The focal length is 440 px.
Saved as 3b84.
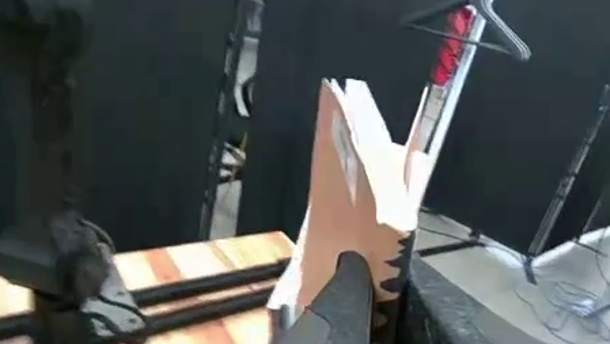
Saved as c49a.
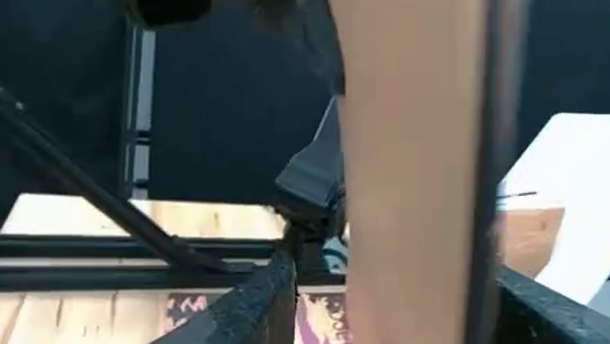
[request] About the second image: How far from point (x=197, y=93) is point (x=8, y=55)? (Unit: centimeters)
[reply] about 45 centimetres
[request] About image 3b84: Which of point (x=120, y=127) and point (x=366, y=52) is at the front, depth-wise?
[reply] point (x=120, y=127)
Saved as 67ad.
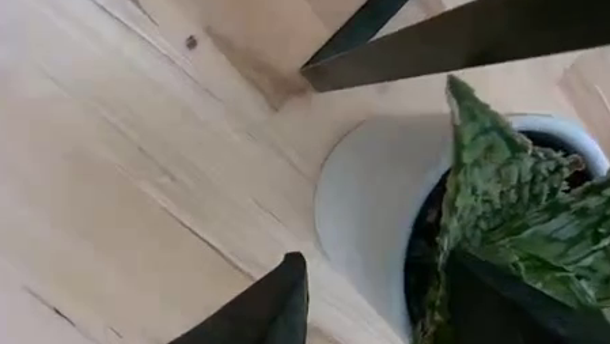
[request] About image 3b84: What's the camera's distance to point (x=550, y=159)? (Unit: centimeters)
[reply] about 246 centimetres
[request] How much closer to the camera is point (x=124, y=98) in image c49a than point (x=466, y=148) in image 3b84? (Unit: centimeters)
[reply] 152 centimetres
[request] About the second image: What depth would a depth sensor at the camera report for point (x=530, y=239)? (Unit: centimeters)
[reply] about 42 centimetres
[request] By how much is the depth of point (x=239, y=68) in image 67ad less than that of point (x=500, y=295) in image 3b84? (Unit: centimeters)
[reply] 206 centimetres
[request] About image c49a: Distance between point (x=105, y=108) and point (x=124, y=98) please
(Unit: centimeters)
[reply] about 6 centimetres
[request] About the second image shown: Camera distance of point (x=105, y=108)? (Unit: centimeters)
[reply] about 125 centimetres
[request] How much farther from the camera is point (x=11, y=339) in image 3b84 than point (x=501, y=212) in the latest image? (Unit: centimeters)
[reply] 40 centimetres
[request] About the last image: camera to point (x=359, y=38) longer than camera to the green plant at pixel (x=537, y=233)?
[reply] yes
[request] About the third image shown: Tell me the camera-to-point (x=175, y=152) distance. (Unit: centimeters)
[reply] about 16 centimetres
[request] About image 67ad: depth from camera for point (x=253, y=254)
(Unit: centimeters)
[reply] about 17 centimetres
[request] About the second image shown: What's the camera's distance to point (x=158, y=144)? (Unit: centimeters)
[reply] about 133 centimetres
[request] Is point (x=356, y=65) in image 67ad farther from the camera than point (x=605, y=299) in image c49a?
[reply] no
